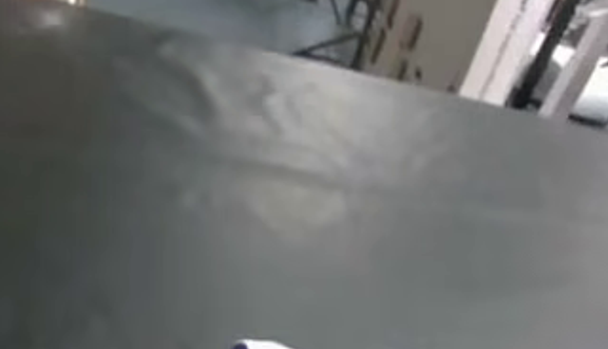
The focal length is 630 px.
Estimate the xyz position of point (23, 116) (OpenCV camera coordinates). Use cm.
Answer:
(-17.9, -3.7, 39.1)

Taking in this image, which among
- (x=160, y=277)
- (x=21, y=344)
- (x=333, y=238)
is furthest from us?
(x=333, y=238)

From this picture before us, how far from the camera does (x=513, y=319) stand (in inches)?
14.18

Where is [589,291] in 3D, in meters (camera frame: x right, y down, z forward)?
(0.182, 0.075, 0.404)

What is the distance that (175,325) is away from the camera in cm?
28.7

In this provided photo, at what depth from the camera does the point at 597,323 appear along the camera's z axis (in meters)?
0.378

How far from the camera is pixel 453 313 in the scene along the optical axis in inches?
13.78

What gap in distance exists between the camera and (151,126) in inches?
16.54

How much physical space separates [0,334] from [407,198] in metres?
0.274

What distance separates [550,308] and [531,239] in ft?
0.220

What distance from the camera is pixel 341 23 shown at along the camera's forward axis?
3236mm

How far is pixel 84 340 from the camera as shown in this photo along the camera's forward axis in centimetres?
26.5

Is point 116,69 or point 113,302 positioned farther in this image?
point 116,69

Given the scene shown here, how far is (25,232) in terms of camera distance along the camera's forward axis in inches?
12.16

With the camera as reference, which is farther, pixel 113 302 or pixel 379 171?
pixel 379 171

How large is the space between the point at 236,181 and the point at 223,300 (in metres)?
0.105

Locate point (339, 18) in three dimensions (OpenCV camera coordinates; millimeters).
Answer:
(172, -793, 3278)

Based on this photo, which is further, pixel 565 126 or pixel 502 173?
pixel 565 126

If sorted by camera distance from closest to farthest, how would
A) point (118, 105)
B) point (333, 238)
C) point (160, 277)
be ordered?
point (160, 277) → point (333, 238) → point (118, 105)

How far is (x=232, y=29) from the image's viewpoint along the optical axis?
9.132 feet

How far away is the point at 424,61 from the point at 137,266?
1384 mm

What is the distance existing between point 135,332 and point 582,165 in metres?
0.427

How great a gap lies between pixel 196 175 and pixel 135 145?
4.5 centimetres
